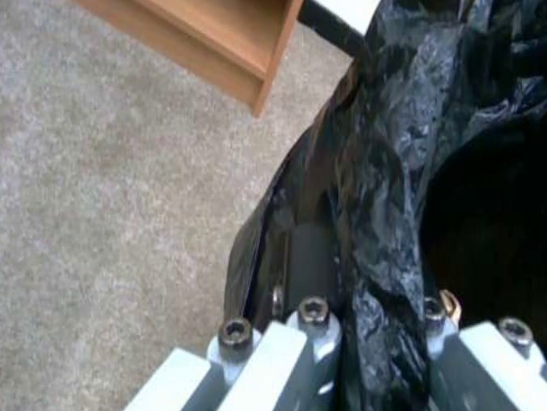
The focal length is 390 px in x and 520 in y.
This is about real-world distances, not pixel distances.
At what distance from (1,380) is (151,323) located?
0.430 feet

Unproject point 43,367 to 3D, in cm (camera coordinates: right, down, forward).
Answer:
(-21.0, 11.2, 37.7)

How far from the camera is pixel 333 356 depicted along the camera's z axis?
9.0 cm

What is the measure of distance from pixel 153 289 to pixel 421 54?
0.41 metres

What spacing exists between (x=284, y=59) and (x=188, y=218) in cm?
38.9

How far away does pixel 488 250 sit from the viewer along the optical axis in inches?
8.79

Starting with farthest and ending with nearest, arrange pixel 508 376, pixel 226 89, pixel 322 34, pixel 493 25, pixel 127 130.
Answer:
pixel 322 34 > pixel 226 89 > pixel 127 130 > pixel 493 25 > pixel 508 376

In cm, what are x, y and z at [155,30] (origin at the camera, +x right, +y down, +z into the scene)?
(-18.2, -20.4, 63.2)

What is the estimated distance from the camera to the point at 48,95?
1.729ft

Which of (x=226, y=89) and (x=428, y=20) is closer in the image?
(x=428, y=20)

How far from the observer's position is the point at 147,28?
0.63 meters

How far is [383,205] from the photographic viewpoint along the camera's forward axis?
0.09 m

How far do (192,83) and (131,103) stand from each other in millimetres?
107

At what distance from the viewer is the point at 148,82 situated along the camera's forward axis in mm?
611

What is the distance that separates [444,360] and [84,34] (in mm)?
642

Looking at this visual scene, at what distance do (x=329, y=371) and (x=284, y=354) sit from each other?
0.63 inches

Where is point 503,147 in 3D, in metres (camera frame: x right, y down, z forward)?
(0.111, -0.021, 0.181)

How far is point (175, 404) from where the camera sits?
0.241ft

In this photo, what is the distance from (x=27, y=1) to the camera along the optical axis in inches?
23.14

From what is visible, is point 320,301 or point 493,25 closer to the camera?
point 320,301

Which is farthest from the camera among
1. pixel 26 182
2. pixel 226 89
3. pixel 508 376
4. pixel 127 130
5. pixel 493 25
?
pixel 226 89

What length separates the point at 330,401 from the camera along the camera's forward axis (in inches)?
3.61

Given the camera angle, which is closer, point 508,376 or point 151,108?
point 508,376
